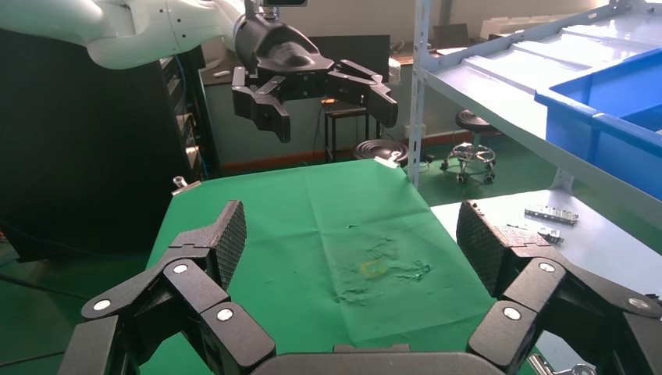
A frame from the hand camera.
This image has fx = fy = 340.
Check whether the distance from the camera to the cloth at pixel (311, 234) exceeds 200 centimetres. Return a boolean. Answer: False
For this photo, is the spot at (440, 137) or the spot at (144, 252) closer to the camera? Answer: The spot at (144, 252).
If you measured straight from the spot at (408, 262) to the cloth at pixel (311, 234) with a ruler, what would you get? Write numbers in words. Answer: Twenty centimetres.
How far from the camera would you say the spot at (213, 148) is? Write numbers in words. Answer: Two hundred thirty-eight centimetres.
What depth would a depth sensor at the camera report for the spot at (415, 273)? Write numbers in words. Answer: Sixty centimetres.
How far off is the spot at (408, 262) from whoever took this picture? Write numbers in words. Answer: Sixty-two centimetres.
